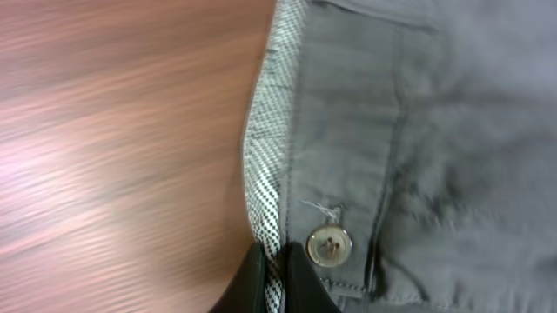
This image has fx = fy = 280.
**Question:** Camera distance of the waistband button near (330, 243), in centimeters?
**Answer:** 11.1cm

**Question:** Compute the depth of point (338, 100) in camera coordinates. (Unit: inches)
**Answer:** 4.8in

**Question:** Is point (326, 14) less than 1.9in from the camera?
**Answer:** no

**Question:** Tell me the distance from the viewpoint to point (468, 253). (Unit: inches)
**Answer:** 4.9in

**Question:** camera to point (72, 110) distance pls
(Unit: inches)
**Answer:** 3.8in

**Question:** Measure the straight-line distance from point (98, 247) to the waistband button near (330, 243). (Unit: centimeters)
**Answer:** 8.4cm

